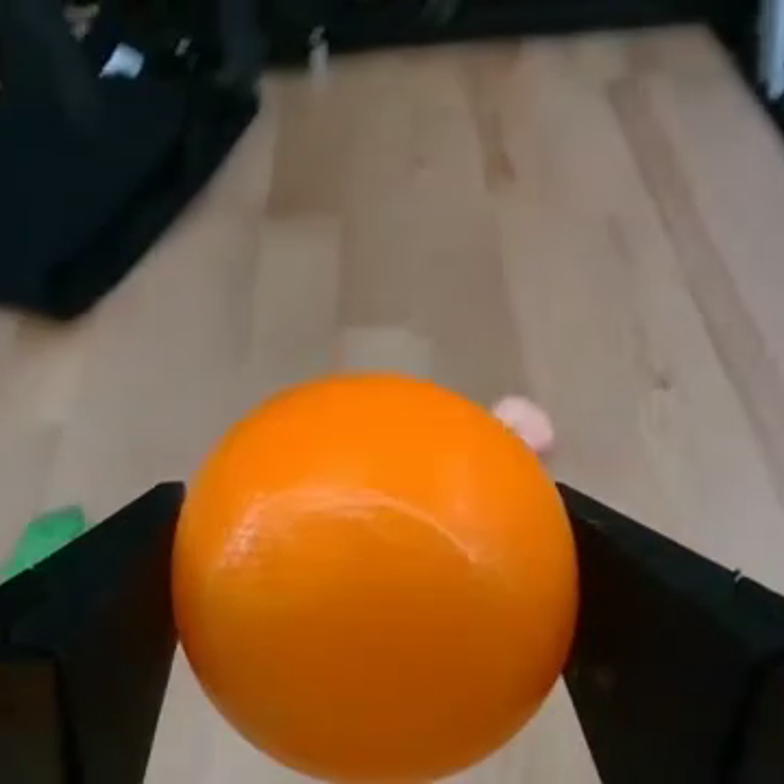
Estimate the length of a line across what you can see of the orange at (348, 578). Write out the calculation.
Actual span ≈ 4.7 cm
Edge pixels: (173, 578), (576, 578)
Span in the image = 576 - 173 = 403 px
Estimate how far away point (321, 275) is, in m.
0.410
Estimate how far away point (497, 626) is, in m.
0.075
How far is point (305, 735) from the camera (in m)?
0.079
